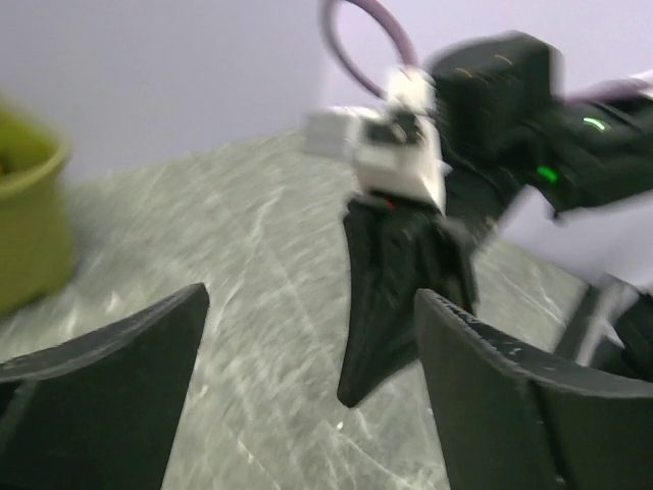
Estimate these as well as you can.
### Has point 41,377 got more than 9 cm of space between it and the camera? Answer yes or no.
No

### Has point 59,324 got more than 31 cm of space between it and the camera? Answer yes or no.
Yes

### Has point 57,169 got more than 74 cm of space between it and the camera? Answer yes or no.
No

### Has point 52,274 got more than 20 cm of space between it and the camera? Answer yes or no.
Yes

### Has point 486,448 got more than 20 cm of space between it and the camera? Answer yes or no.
No

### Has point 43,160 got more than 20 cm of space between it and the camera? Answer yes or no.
Yes

